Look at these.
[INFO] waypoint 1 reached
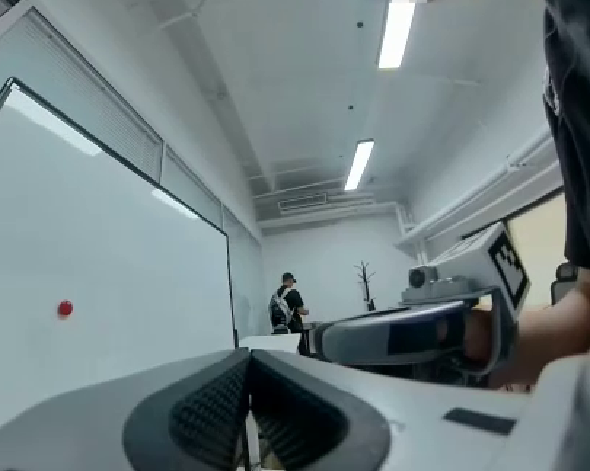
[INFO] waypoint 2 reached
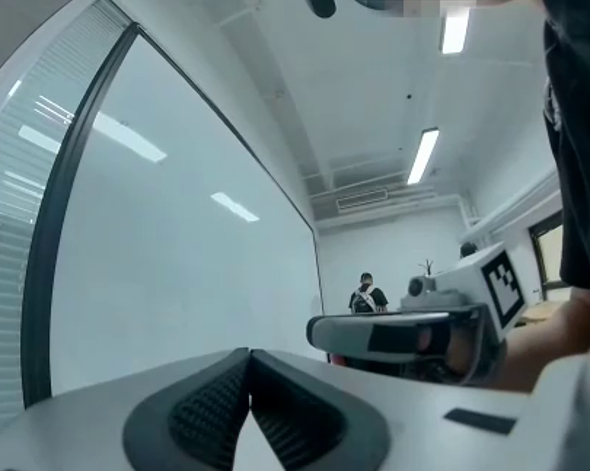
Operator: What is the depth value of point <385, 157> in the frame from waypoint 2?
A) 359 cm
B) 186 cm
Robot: A)
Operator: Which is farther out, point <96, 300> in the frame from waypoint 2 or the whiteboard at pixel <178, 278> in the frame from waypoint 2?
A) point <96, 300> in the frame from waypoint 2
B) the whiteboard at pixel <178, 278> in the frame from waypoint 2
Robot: B)
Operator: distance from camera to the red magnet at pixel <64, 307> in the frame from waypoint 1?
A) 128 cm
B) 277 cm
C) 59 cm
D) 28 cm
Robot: D)
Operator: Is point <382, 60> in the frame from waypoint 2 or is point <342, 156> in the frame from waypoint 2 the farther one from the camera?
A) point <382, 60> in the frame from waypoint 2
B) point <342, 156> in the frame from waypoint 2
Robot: B)
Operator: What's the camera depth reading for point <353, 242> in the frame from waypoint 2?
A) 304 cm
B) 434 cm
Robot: B)
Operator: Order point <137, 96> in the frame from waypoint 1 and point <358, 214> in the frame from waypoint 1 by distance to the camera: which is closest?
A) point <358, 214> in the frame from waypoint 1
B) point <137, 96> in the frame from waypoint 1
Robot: B)
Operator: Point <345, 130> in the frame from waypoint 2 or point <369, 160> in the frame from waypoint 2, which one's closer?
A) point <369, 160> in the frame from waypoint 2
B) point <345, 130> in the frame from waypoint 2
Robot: B)
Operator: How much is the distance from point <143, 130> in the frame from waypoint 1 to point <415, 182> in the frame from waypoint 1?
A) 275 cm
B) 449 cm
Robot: B)
